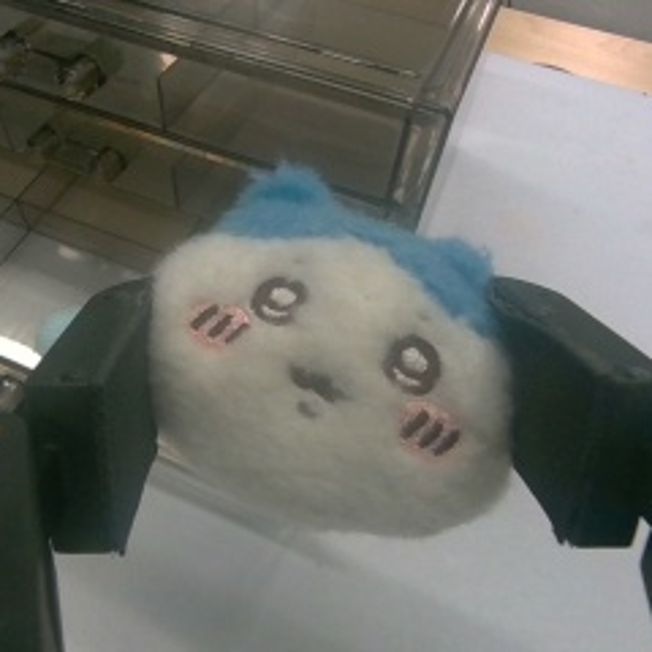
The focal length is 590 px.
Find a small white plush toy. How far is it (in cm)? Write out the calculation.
Location: (332, 400)
Endpoints: (150, 350), (501, 350)
Size in the image = 501 - 150 = 351 px
Actual size ≈ 4.5 cm
Depth = focal length × actual size / size in the image = 590 × 4.5 / 351 = 7.6 cm
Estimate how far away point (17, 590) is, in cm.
4.7
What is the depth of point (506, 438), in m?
0.078
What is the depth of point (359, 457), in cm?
7.1
